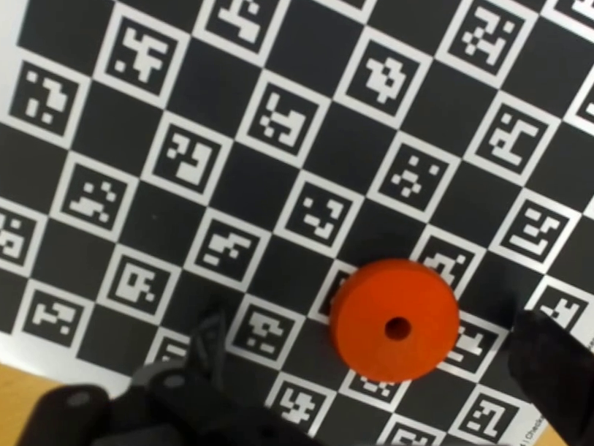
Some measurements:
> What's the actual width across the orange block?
3.6 centimetres
